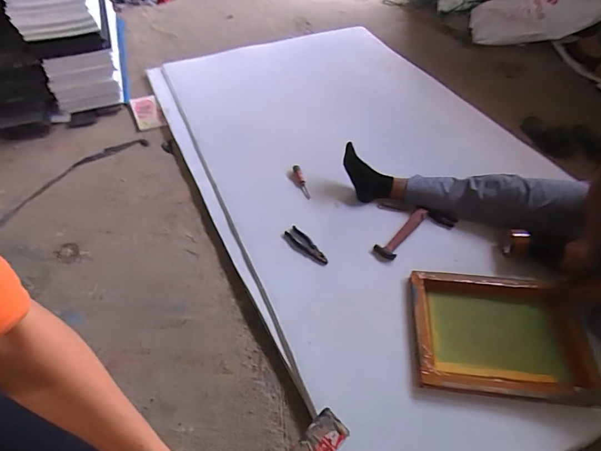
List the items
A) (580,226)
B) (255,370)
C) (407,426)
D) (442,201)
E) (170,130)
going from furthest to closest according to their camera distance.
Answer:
(170,130), (442,201), (580,226), (255,370), (407,426)

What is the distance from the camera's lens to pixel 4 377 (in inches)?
12.43

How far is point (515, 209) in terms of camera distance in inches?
51.91

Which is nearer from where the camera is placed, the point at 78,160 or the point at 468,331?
the point at 468,331

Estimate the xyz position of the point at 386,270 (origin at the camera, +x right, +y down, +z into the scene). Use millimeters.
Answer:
(283, 149, 1260)

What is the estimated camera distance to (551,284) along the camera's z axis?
1154 mm

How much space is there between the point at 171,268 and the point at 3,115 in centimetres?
115.6

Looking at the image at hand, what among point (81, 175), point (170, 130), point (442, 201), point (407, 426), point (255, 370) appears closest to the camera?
point (407, 426)

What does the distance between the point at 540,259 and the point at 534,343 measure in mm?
274

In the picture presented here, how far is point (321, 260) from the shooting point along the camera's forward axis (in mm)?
1280

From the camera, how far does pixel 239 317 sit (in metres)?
1.192

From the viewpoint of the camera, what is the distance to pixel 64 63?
168.5 cm

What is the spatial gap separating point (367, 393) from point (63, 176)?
4.869ft

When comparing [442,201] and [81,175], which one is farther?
[81,175]

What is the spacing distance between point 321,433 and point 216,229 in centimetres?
104.9

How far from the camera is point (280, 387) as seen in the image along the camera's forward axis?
104.4cm

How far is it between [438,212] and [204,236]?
86.6 cm

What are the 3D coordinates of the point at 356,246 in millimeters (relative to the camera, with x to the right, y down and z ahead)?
(193, 73, 1308)

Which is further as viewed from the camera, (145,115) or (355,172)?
(145,115)

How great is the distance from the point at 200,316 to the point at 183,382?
0.204 meters

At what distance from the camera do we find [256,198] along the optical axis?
1577 mm

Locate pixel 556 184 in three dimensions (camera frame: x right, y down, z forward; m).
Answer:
(0.879, -0.142, 1.312)

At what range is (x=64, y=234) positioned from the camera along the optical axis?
1.394 metres
